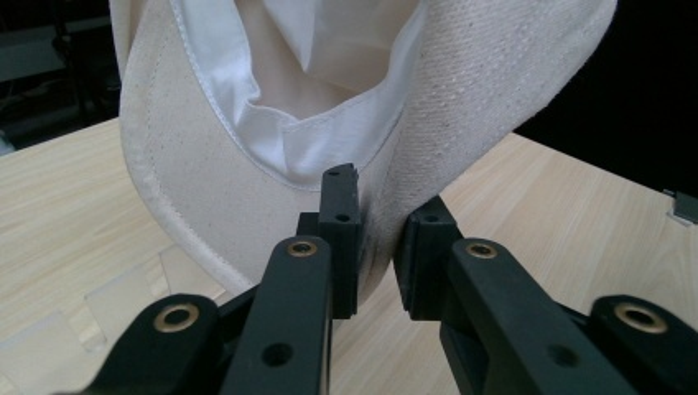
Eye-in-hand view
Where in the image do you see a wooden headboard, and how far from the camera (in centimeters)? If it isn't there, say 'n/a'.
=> n/a
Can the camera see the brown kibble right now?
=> no
Under 10 centimeters from the camera, the cap seen at (204, 188)? If it isn't there, say 'n/a'.
=> no
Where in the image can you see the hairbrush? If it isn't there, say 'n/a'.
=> n/a
